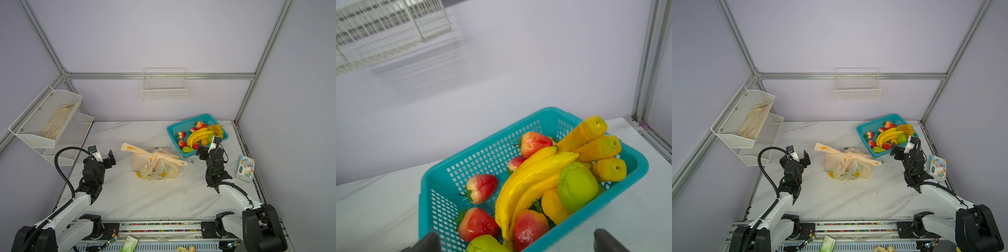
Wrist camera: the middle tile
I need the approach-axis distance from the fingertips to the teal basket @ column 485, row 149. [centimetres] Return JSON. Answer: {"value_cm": 28.9}
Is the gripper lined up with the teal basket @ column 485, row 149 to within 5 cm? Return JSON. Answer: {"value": false}
